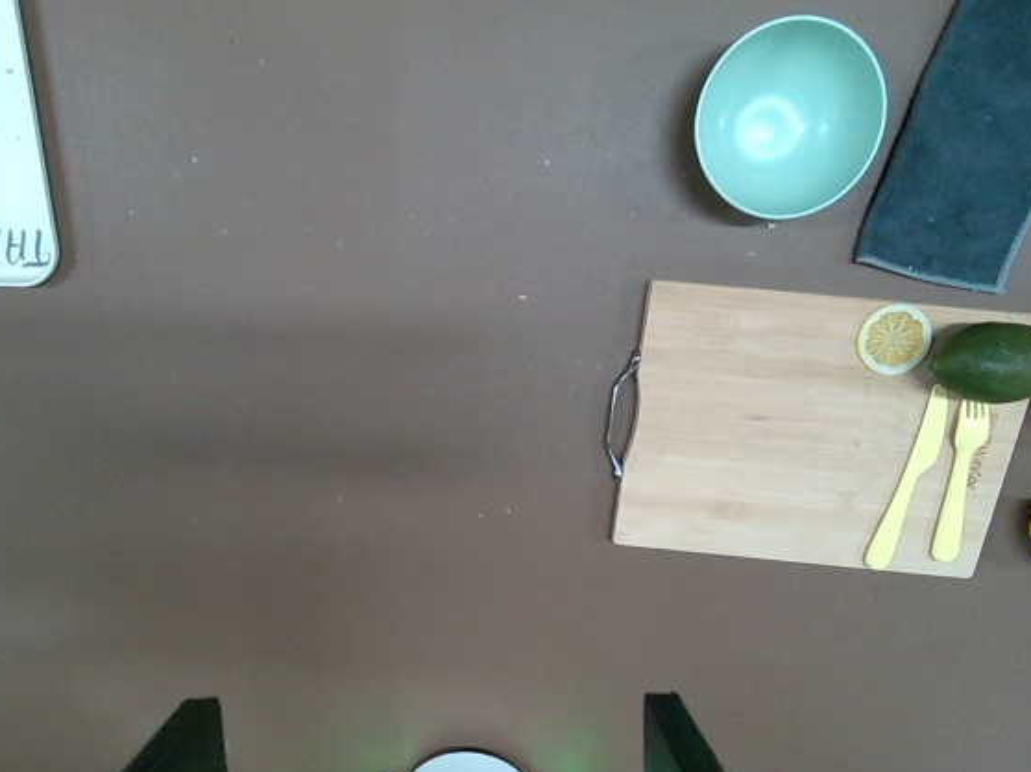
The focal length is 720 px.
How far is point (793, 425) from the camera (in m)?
0.614
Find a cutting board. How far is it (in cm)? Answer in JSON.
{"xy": [767, 451], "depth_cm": 62.2}
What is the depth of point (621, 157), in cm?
56.9
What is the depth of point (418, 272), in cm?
60.5
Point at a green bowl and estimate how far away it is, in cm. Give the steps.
Position in the image: (793, 100)
Edge pixels: (708, 76), (872, 158)
Apparent size = √((872 - 708)² + (158 - 76)²) = 183 px
Actual size ≈ 13.2 cm
Depth = focal length × actual size / apparent size = 720 × 13.2 / 183 = 51.9 cm
